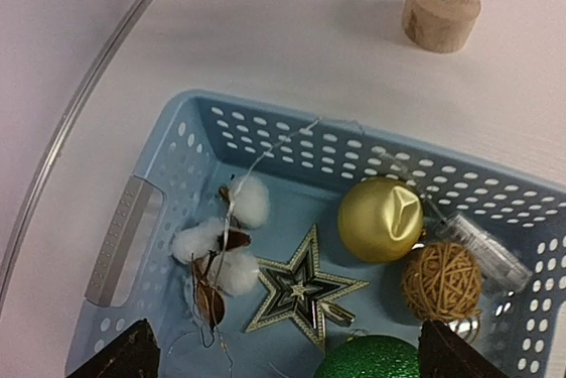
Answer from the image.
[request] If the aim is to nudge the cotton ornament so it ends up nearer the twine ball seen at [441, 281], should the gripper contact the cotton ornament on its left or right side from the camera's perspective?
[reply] Left.
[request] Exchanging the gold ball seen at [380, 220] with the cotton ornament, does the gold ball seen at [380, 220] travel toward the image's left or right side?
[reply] Left.
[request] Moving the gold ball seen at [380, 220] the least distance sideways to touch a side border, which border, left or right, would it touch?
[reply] Right.
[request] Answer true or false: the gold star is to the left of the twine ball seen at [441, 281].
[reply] True.
